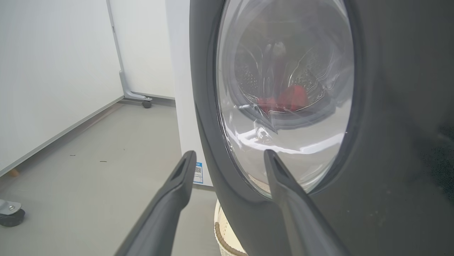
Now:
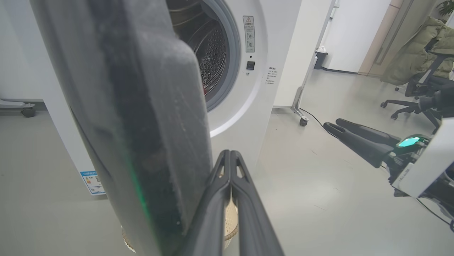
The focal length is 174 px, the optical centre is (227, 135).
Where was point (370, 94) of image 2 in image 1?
out of view
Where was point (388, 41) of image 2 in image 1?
out of view
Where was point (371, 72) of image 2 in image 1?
out of view
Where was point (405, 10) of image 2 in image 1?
out of view
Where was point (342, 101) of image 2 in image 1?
out of view
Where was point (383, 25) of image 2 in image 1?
out of view
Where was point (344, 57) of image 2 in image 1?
out of view
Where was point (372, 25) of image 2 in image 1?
out of view
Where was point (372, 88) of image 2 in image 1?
out of view
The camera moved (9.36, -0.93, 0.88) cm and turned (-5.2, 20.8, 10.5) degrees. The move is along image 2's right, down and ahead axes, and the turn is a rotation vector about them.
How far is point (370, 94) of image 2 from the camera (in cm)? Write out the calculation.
Same point in image 1: out of view, so can't triangulate
Depth ≈ 203.4 cm
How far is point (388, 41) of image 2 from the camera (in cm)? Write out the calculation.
Same point in image 1: out of view, so can't triangulate
Depth ≈ 262.7 cm
